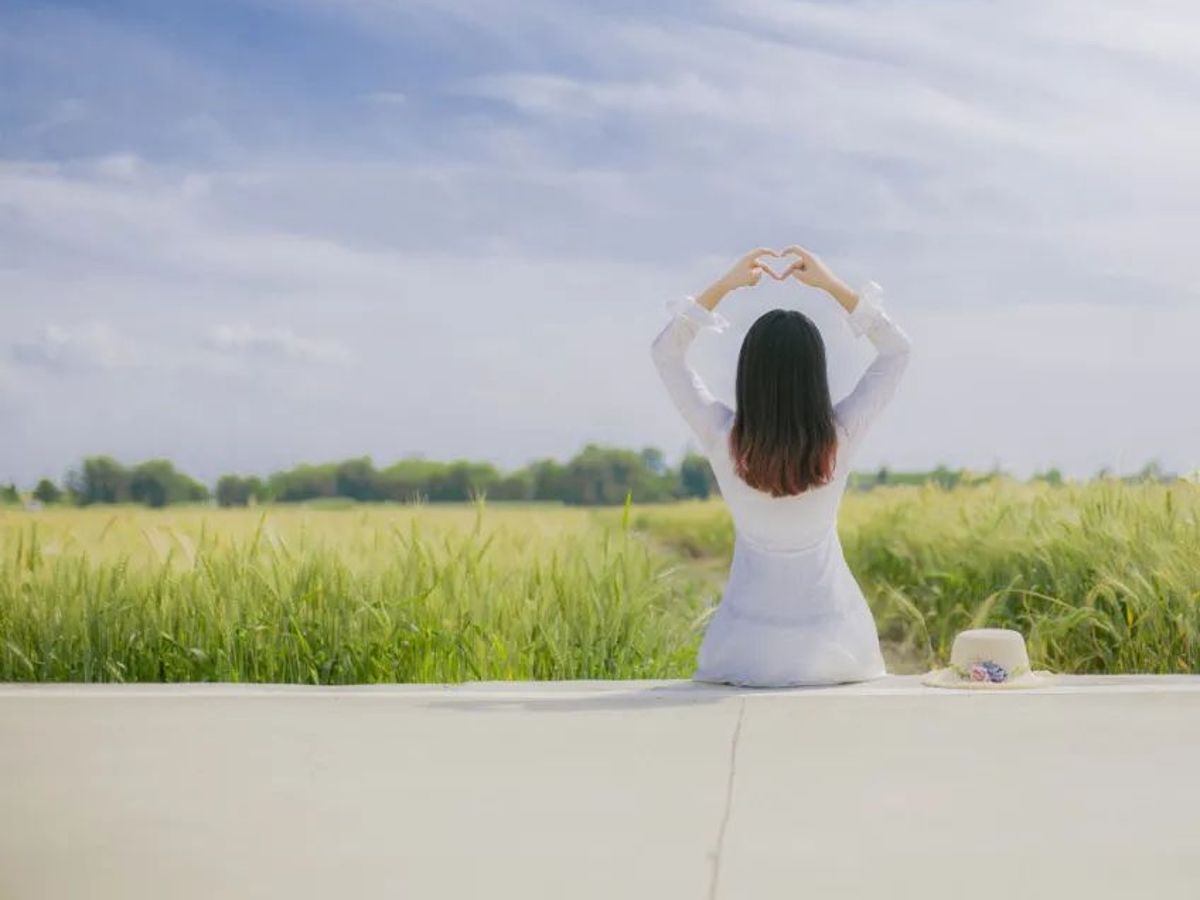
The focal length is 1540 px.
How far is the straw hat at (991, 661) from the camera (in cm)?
335.2
